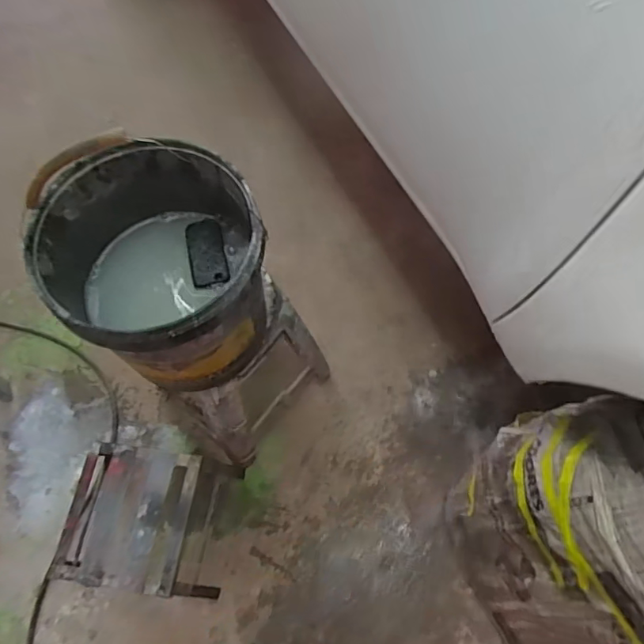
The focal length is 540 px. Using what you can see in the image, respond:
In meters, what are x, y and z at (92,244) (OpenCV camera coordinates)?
(-0.346, -0.117, 0.811)

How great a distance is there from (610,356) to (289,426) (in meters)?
0.919

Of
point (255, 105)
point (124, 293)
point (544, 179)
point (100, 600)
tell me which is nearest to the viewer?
point (544, 179)

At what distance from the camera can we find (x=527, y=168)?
632mm

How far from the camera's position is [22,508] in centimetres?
124.5

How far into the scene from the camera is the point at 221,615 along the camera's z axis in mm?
1166

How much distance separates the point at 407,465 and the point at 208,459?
1.639 feet

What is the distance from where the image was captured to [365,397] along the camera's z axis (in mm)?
1421

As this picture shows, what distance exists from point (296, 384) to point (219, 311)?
650 mm

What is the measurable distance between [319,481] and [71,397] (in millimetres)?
625

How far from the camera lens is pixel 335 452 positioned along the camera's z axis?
1373mm

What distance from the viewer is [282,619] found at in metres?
1.193

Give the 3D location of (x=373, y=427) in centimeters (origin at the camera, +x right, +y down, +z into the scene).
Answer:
(13.5, 27.5, 140.4)

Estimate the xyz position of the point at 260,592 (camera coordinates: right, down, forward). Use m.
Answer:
(-0.137, 0.608, 1.207)

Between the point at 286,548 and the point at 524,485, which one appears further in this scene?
the point at 286,548

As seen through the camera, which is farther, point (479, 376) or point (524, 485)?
point (479, 376)

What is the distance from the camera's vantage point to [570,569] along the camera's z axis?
2.548ft

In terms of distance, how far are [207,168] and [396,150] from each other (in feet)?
1.144

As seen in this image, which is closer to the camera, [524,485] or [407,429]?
[524,485]

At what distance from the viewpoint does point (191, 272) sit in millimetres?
862

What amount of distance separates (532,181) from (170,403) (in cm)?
100.3

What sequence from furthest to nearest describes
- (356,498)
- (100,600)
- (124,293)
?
1. (356,498)
2. (100,600)
3. (124,293)

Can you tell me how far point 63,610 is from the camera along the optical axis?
115.8 cm
